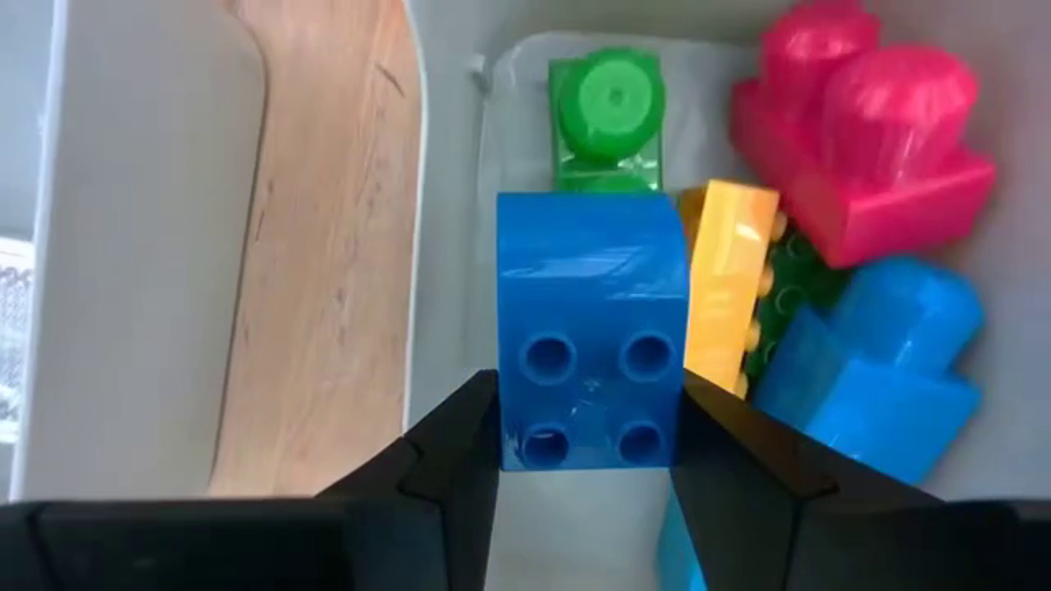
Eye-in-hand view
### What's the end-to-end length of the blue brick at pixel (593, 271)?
It measures roughly 4.9 centimeters.

